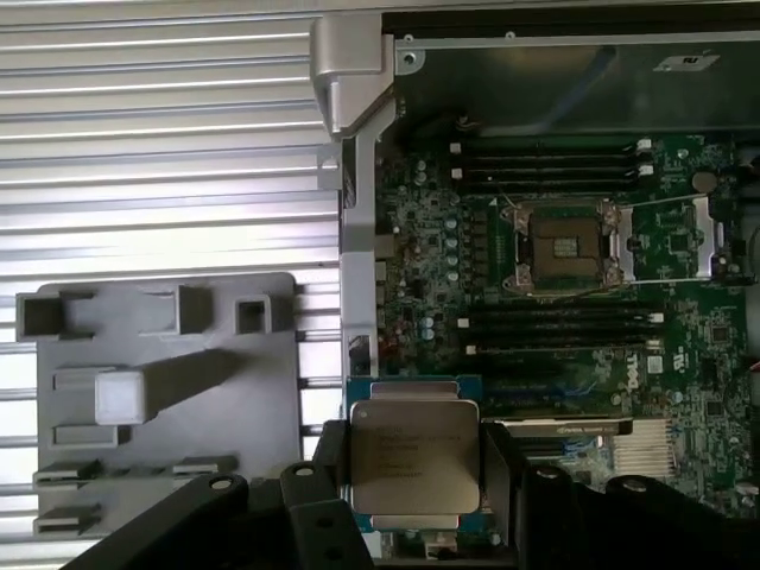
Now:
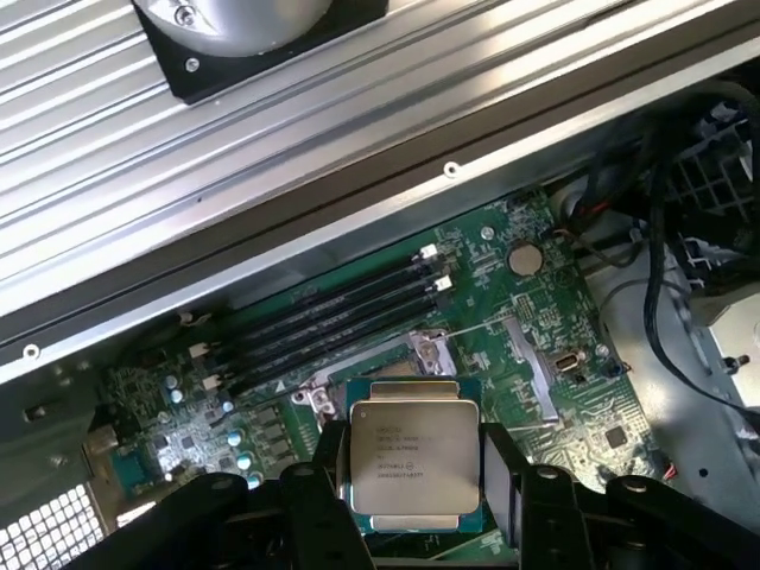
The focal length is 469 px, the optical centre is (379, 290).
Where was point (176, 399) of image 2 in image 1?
[418, 180]
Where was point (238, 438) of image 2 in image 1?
[454, 223]
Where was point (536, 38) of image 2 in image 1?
out of view
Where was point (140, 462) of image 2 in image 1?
hidden
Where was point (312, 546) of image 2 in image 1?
on the gripper
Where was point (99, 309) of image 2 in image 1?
[556, 26]
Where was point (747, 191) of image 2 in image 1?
out of view
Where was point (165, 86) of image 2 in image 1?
out of view
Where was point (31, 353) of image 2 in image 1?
[506, 36]
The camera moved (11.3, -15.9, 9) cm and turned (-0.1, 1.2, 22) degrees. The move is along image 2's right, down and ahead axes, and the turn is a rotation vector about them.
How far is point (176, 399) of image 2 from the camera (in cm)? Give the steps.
In image 1: (418, 180)
Lens distortion: small
Without the rotation = (418, 180) rotated by (0.1, -1.2, -22) degrees = (364, 174)
Shift in y = 174 − 399 = -225 px
Pixels from centre = 174 − 290 = -116 px
Depth = (focal length × move down − pixels from centre × move ahead) ÷ shift = (469 × (-15.9) − (-116) × 9) ÷ (-225) = (-7457.1 − (-1044)) ÷ (-225) = -6413.1 ÷ (-225) = 28.5 cm
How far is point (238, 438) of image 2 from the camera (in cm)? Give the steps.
In image 1: (454, 223)
Lens distortion: small
Without the rotation = (454, 223) rotated by (0.1, -1.2, -22) degrees = (414, 201)
Shift in y = 201 − 438 = -237 px
Pixels from centre = 201 − 290 = -89 px
Depth = (focal length × move down − pixels from centre × move ahead) ÷ shift = (469 × (-15.9) − (-89) × 9) ÷ (-237) = (-7457.1 − (-801)) ÷ (-237) = -6656.1 ÷ (-237) = 28.1 cm
